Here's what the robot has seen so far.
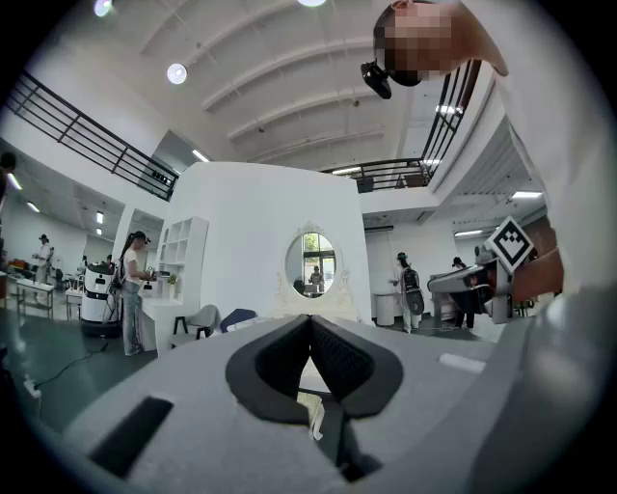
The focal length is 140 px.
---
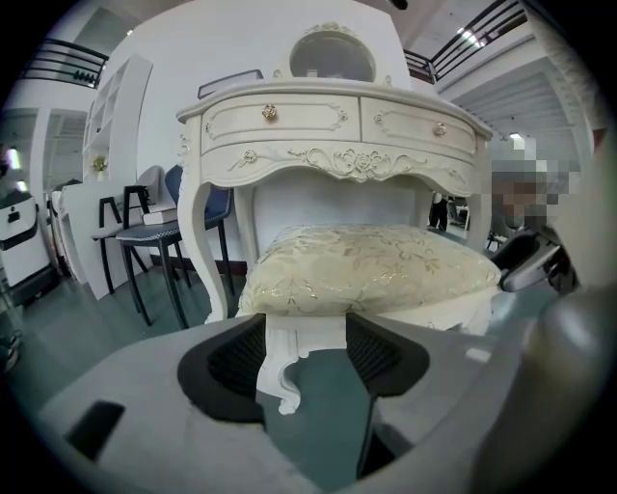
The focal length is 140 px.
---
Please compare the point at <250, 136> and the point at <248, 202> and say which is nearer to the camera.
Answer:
The point at <250, 136>
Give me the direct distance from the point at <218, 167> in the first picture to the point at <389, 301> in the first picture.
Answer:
4.53 m
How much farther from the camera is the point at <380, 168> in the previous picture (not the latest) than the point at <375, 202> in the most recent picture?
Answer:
2.63 m
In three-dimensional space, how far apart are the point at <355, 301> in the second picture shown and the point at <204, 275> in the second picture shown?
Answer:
0.48 m
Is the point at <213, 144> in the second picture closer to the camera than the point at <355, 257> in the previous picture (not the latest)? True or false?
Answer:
True
